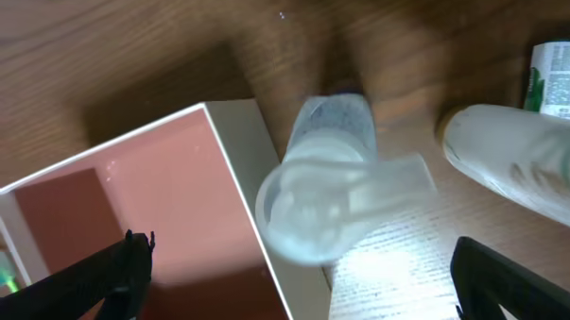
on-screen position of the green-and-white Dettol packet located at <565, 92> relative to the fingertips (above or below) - Above.
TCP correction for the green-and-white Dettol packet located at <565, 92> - 16.8 cm right and 2.4 cm up.
